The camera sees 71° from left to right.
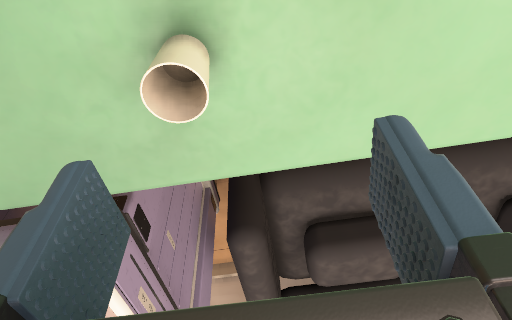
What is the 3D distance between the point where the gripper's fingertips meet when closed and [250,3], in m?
0.32

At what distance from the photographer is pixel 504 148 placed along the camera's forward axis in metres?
1.22

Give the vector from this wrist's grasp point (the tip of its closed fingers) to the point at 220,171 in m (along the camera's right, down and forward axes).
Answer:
(-0.047, 0.010, 0.414)

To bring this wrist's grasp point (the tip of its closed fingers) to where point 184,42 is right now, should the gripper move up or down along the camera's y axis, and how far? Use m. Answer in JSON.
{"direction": "up", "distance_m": 0.134}

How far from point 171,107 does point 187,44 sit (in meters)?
0.07

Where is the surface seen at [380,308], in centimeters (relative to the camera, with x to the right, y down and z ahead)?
(2.1, 2.5, 6.1)

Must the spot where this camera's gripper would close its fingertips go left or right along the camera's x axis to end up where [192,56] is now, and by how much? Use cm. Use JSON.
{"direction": "left", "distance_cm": 5.9}

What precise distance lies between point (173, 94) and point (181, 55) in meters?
0.07

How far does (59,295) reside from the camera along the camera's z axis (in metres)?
0.10

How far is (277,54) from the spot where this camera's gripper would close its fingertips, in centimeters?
33.1

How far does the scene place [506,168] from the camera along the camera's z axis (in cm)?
121.9

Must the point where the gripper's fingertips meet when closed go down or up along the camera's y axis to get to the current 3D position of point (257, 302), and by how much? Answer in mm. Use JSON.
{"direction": "down", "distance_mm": 18}

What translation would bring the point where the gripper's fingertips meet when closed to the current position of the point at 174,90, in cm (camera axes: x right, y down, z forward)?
(-8.9, -8.9, 29.0)

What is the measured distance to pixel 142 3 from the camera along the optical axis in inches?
15.37

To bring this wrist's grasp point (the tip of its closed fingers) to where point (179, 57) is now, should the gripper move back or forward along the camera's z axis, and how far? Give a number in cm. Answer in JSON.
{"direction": "forward", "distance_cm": 22.1}

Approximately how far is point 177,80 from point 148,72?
9.5cm

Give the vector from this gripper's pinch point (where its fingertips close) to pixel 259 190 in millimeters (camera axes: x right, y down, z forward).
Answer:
(19, 101, 1142)

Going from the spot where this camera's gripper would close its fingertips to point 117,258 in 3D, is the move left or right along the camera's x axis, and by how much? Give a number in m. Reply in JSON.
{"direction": "left", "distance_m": 0.044}

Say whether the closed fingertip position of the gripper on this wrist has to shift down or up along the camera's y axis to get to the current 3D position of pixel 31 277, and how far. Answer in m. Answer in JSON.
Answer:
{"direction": "down", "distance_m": 0.021}

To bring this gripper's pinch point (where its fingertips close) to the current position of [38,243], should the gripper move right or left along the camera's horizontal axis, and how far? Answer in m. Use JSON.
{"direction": "left", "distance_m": 0.051}
